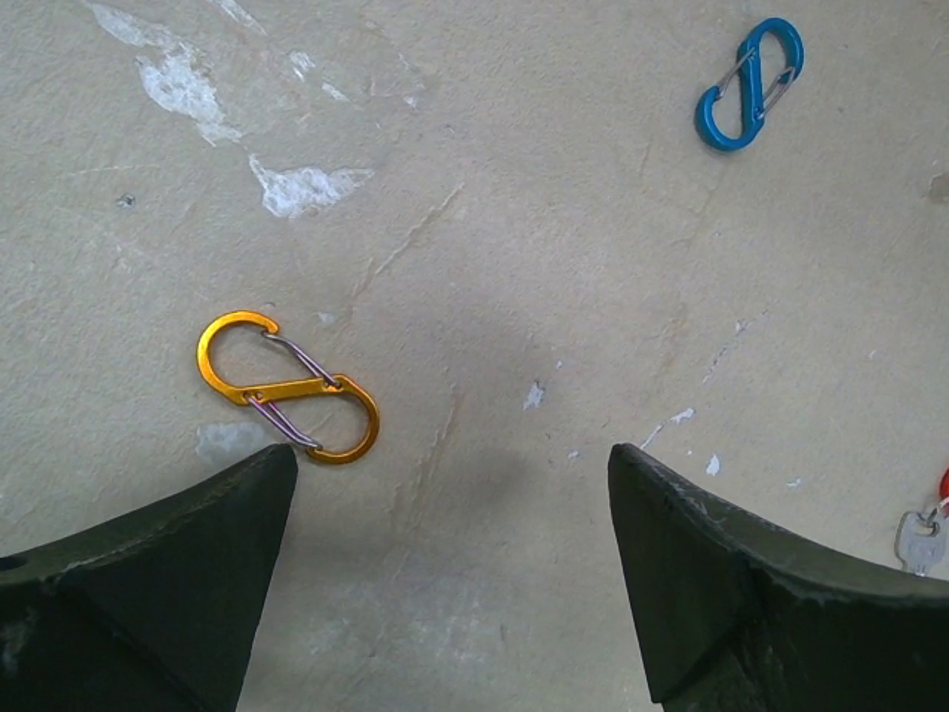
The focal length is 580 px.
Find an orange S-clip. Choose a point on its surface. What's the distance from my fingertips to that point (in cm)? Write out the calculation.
Where the fingertips would meet: at (450, 458), depth ~ 14.8 cm
Orange S-clip: at (261, 396), depth ~ 14.7 cm
Forward = object depth - fingertip depth = 14.7 - 14.8 = -0.1 cm
Right of the fingertips ~ -4.8 cm
Down from the fingertips ~ -1.6 cm
Straight-line distance = sqrt(forward**2 + right**2 + down**2) = sqrt((-0.1)**2 + (-4.8)**2 + (-1.6)**2) = 5.1 cm
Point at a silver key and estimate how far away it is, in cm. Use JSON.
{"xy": [921, 537], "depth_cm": 22.7}
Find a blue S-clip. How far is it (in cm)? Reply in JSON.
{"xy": [756, 104], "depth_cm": 18.9}
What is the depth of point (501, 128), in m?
0.168
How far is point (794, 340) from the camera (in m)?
0.204
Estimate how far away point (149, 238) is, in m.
0.141
